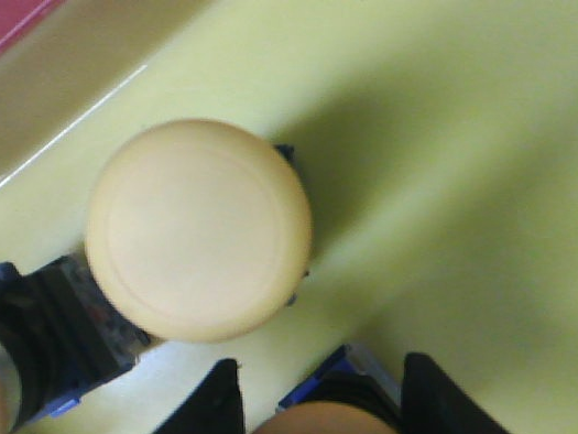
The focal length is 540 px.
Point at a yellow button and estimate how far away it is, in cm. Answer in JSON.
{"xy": [199, 226], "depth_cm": 9.1}
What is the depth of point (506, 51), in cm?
15.9
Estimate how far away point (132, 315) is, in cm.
9.3
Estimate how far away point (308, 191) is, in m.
0.165
